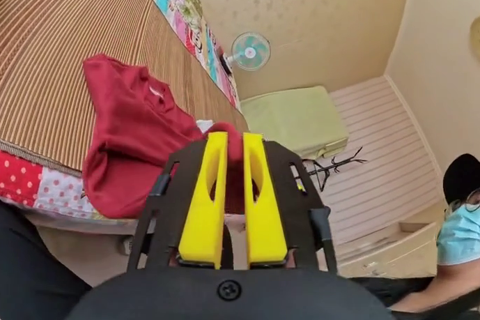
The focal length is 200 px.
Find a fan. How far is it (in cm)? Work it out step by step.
Position in the image: (250, 52)
Edges: (232, 47), (269, 55)
Size in pixels = sqrt((269 - 232)^2 + (55 - 47)^2) = 38 px
Real size: about 36.5 cm
Distance from the camera = focal length * real size / size in pixels = 200 * 36.5 / 38 = 192.1 cm
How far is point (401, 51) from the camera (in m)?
2.17
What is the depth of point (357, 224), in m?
2.35
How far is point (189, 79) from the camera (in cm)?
95.3
